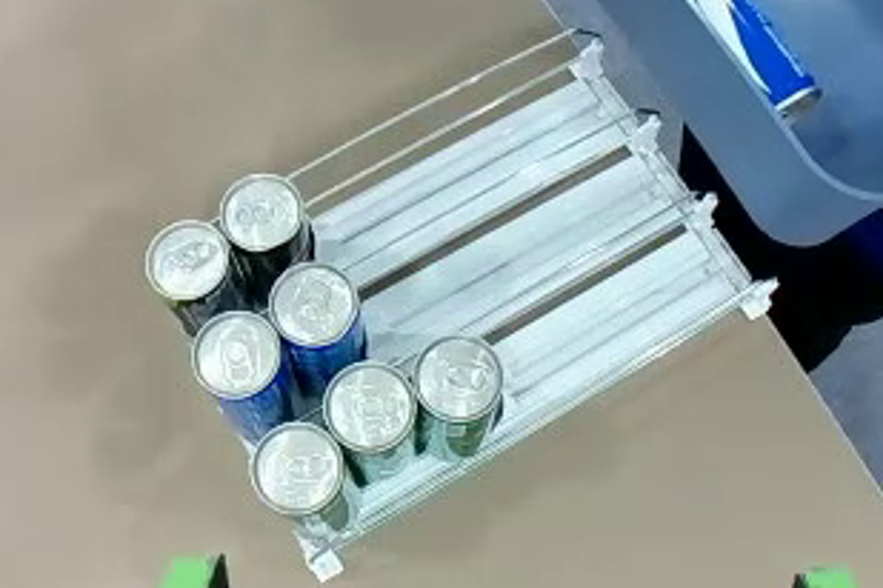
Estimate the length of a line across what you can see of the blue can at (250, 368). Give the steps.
True size ~ 4.7 cm
Edge pixels: (212, 395), (280, 348)
Size in pixels = sqrt((280 - 212)**2 + (395 - 348)**2) = 83 px
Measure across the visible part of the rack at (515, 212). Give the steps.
True size ~ 26.0 cm
Edge pixels: (363, 134), (542, 426)
Size in pixels = sqrt((542 - 363)**2 + (426 - 134)**2) = 342 px
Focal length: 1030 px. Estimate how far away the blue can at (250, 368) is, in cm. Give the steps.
Distance = focal length * true size / size in pixels = 1030 * 4.7 / 83 = 58.3 cm
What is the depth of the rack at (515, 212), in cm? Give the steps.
Distance = focal length * true size / size in pixels = 1030 * 26.0 / 342 = 78.3 cm
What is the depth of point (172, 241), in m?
0.610
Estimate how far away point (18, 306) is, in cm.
71.9
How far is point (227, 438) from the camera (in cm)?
69.9
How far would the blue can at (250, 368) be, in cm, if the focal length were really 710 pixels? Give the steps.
Distance = focal length * true size / size in pixels = 710 * 4.7 / 83 = 40.2 cm
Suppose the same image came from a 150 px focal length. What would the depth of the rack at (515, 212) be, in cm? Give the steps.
Distance = focal length * true size / size in pixels = 150 * 26.0 / 342 = 11.4 cm
